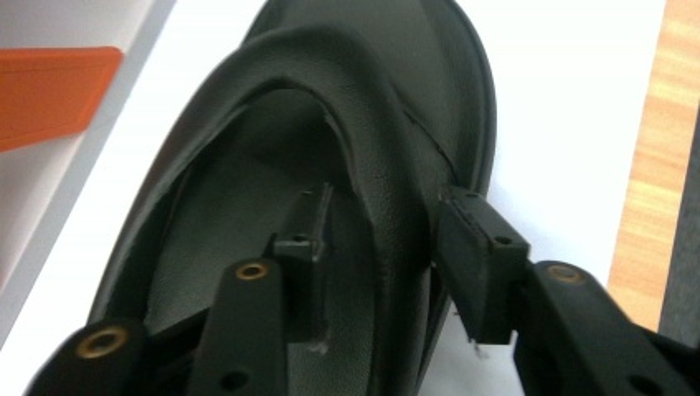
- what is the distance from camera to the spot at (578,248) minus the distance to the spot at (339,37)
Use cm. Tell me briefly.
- By about 6.2 centimetres.
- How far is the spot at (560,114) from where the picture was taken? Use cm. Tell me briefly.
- Maybe 16.2 centimetres.
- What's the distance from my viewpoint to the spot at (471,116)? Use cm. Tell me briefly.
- The depth is 12.7 centimetres.
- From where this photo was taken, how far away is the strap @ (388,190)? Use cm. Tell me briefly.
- The strap @ (388,190) sits about 8.3 centimetres away.
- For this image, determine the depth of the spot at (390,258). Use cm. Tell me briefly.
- It's 8.3 centimetres away.
